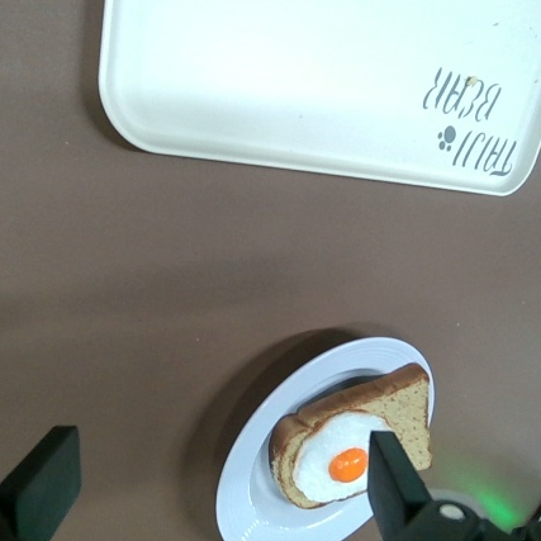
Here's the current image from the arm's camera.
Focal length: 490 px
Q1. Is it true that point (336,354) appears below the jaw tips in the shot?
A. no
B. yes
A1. A

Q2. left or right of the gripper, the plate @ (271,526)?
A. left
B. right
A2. B

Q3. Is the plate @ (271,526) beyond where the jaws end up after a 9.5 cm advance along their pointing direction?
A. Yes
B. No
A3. A

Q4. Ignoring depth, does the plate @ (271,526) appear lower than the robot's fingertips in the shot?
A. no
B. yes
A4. B

